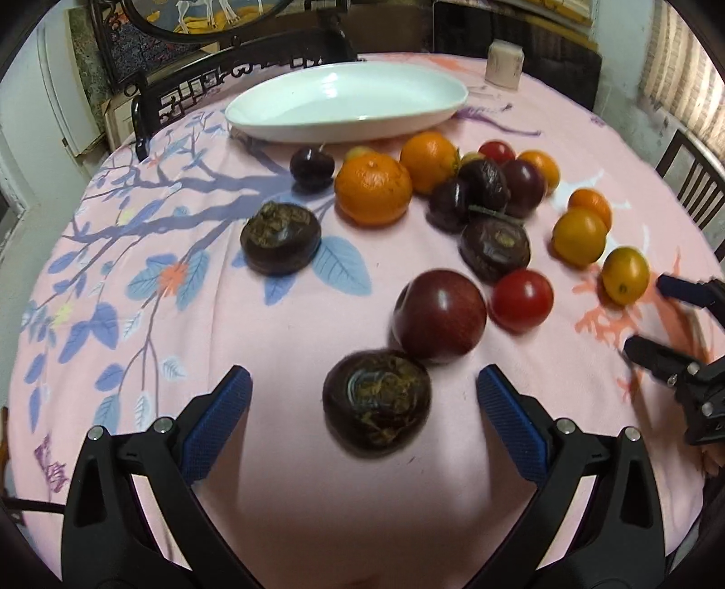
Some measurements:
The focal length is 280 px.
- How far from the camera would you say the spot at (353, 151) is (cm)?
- Approx. 17.2 cm
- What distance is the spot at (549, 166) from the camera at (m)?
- Approx. 0.160 m
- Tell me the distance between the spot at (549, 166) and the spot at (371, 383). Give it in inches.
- Approx. 7.8 in
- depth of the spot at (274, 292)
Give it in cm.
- Approx. 13.8 cm
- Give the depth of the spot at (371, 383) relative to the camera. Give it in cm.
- Approx. 9.1 cm
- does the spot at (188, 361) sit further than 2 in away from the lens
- Yes
